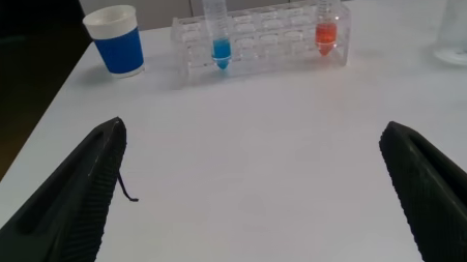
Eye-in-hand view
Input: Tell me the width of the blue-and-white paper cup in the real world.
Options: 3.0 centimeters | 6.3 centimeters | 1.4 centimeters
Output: 6.3 centimeters
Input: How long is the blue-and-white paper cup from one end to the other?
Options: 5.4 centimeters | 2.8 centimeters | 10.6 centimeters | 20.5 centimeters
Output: 10.6 centimeters
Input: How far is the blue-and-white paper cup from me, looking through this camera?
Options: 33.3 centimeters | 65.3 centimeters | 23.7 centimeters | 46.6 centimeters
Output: 46.6 centimeters
